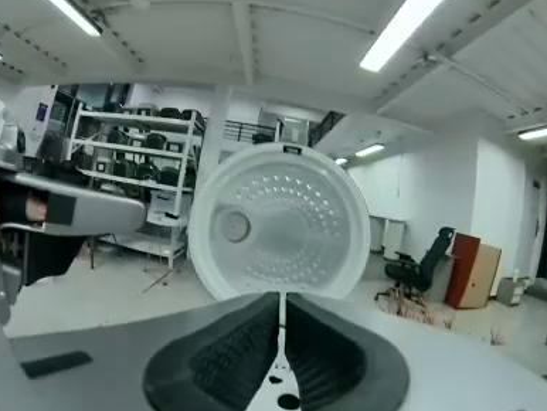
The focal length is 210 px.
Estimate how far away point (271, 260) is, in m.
0.306
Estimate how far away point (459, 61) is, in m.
1.721
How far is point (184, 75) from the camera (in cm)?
296.3
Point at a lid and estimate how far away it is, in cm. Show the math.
Pixel: (278, 220)
Endpoints: (190, 221), (367, 219)
Span in pixels = sqrt((367 - 190)**2 + (221 - 219)**2) = 177 px
Real span ~ 25.9 cm
Distance = focal length * real span / span in pixels = 210 * 25.9 / 177 = 30.7 cm
